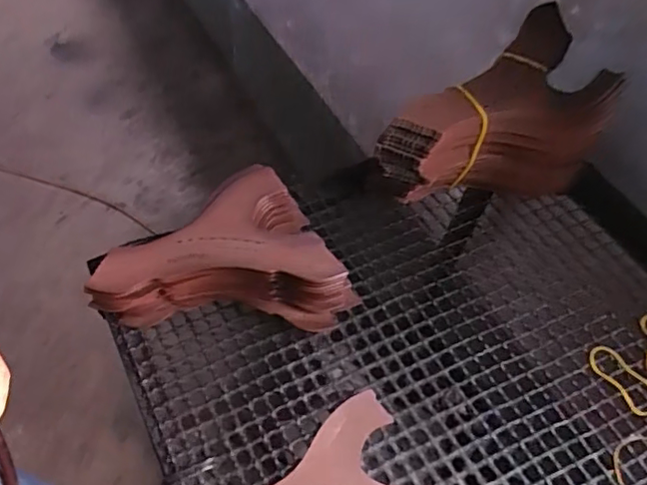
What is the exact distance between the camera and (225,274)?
21.05 inches

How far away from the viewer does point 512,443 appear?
545mm

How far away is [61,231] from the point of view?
1.475 m

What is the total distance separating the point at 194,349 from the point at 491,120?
1.247ft

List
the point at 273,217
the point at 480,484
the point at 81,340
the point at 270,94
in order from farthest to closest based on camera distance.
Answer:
the point at 270,94, the point at 81,340, the point at 273,217, the point at 480,484

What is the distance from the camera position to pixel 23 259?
4.741 feet

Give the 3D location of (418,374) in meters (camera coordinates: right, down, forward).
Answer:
(0.090, 0.131, 0.576)

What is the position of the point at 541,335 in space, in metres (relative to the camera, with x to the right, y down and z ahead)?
(0.214, 0.095, 0.614)

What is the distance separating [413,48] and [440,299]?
65.1 centimetres

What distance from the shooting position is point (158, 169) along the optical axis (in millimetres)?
1644

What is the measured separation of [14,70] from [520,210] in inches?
63.88

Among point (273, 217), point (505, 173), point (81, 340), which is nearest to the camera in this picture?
point (273, 217)

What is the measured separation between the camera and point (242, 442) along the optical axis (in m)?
0.518

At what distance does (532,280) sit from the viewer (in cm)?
65.2

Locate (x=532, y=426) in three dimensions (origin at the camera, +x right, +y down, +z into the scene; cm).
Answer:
(18.9, 17.2, 55.9)

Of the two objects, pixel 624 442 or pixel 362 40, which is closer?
pixel 624 442

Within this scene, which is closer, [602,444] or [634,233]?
[602,444]

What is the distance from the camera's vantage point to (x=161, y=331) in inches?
22.42

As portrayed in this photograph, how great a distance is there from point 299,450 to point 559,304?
315mm

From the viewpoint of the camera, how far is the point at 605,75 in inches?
23.52

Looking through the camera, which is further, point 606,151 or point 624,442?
point 606,151

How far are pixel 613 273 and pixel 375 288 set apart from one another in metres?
0.257

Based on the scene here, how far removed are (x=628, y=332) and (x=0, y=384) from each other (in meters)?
0.603
